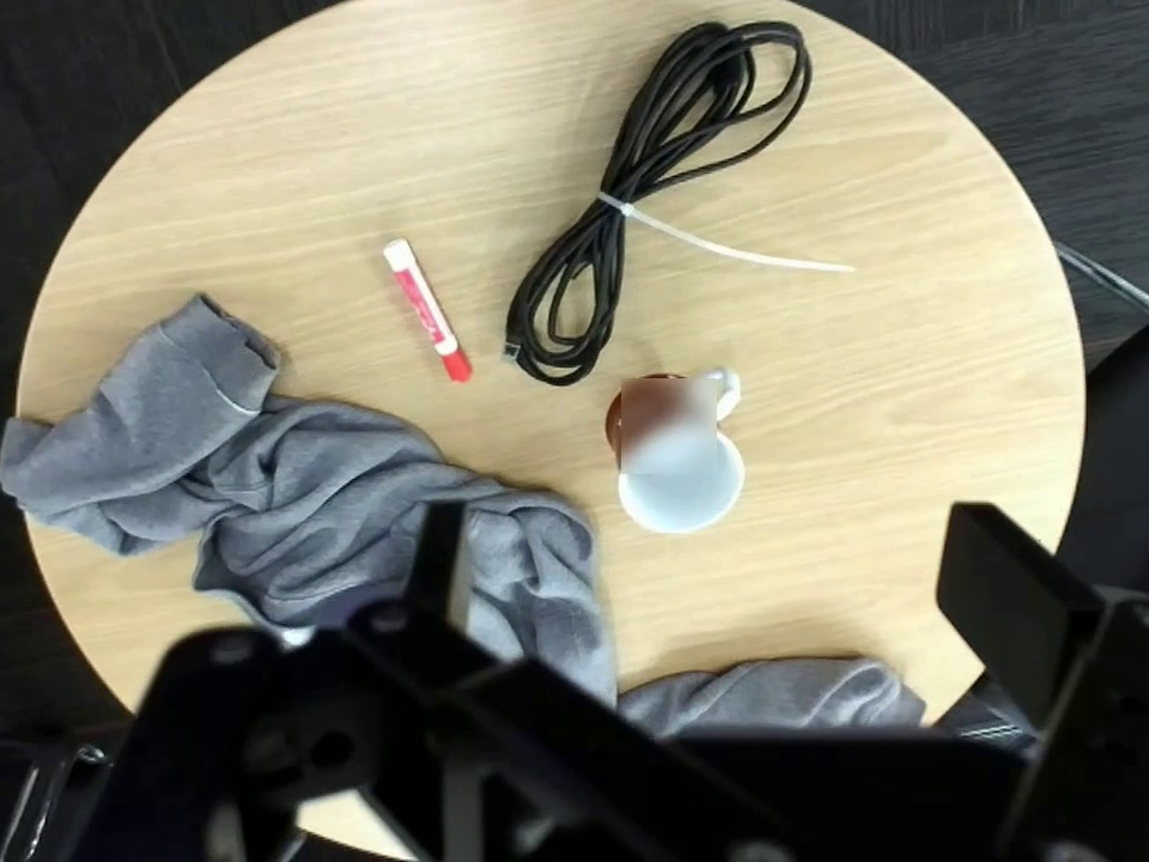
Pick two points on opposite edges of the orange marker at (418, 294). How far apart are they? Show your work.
Actual size ≈ 12.5 cm
Edges: (391, 241), (464, 382)
Apparent size = sqrt((464 - 391)^2 + (382 - 241)^2) = 159 px
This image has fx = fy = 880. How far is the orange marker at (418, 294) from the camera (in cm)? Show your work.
Depth = focal length * actual size / apparent size = 880 * 12.5 / 159 = 69.2 cm
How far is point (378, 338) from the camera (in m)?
0.681
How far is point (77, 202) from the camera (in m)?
1.316
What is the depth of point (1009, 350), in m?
0.719
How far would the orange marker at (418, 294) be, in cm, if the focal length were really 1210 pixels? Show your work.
Depth = focal length * actual size / apparent size = 1210 * 12.5 / 159 = 95.1 cm
